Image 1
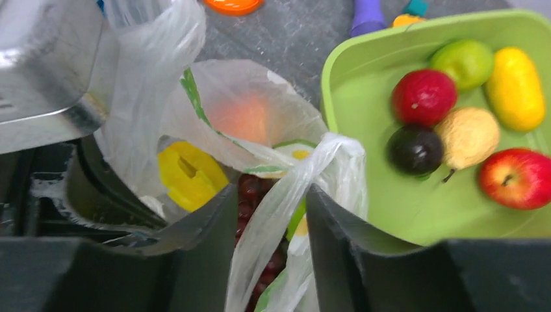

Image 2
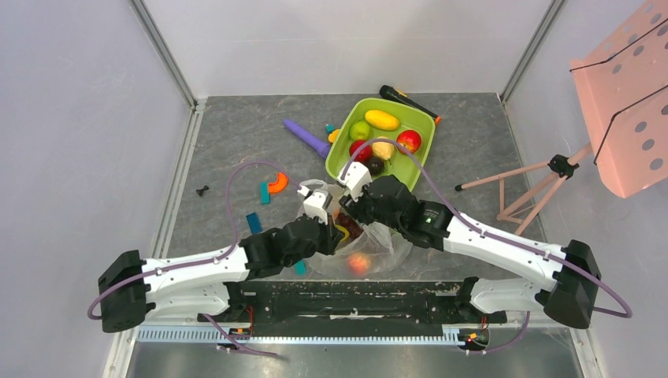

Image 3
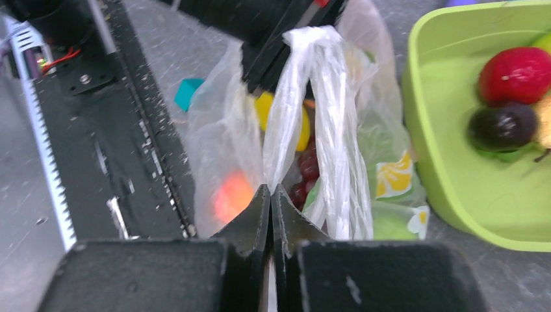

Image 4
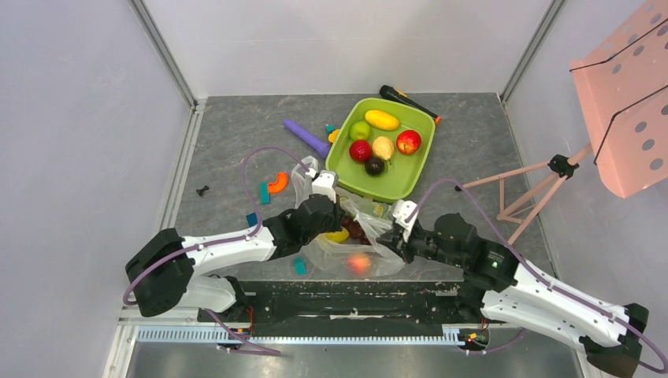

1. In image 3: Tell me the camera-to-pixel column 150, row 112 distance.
Around 37.1cm.
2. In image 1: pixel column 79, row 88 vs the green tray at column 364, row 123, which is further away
The green tray at column 364, row 123 is the farther one.
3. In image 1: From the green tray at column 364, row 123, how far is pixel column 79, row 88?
About 35.5cm apart.
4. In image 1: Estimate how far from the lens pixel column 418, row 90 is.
I'd say 32.8cm.
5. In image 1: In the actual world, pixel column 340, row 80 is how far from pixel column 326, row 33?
Around 8.1cm.
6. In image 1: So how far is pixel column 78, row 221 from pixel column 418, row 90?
approx 34.5cm
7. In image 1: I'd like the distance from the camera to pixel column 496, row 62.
Around 38.2cm.
